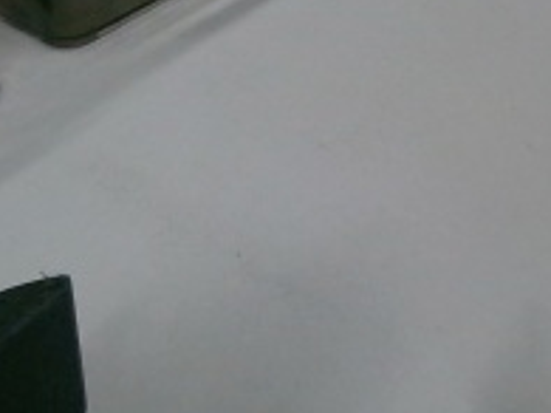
range to point 309,145: 0.197 metres
range to point 83,46: 0.229 metres
z offset point 66,111 from point 196,343: 0.058 metres
closer to camera (point 173,154 vs point 86,264): point 86,264
lens-to-point 179,199 distance: 0.179 metres
point 173,154 distance from point 66,111: 0.040 metres
